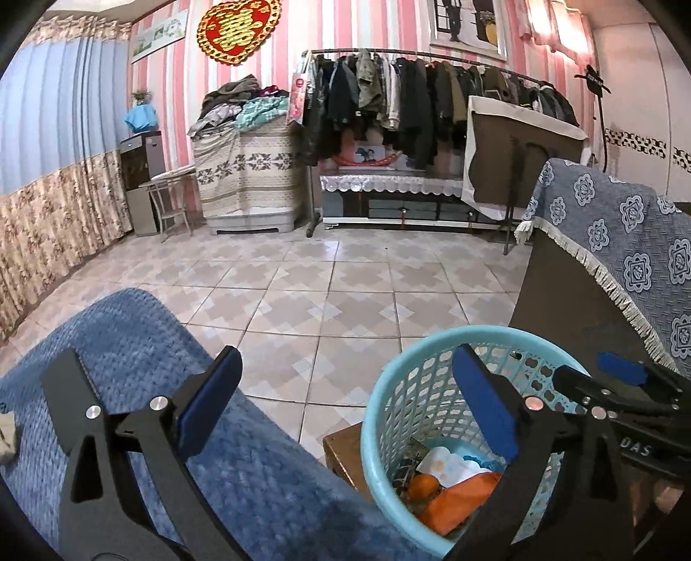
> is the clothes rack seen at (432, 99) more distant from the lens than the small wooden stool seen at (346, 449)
yes
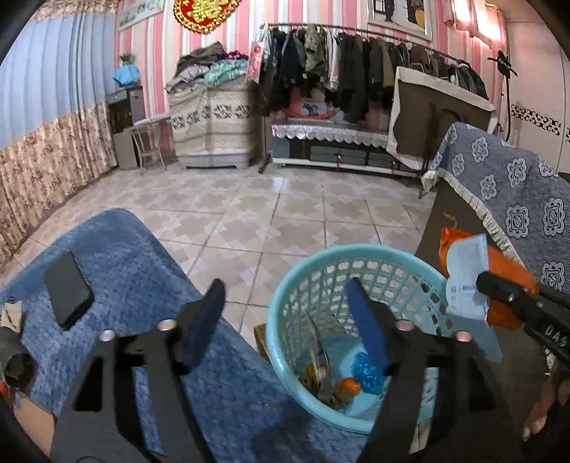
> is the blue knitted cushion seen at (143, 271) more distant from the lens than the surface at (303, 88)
no
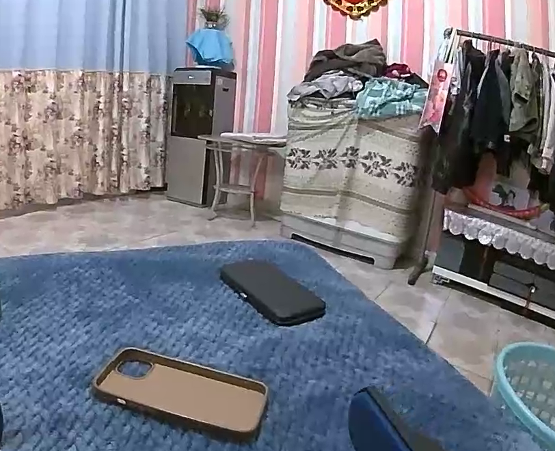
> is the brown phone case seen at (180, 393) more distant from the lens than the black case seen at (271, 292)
no
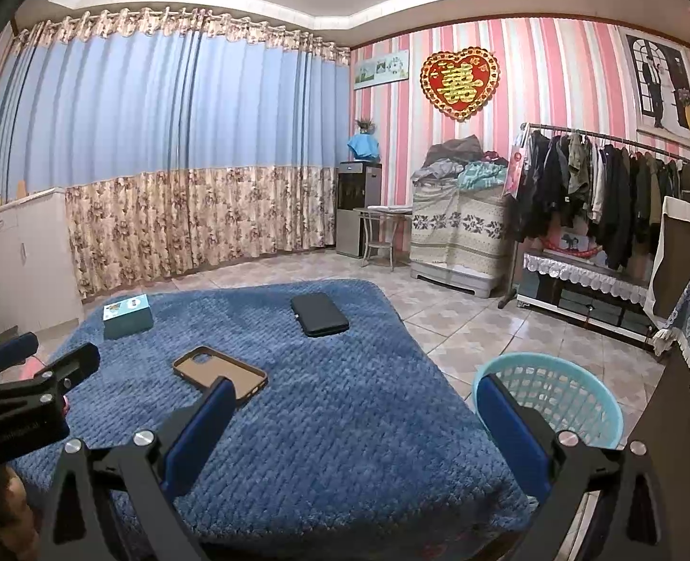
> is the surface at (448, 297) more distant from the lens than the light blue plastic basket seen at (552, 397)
yes
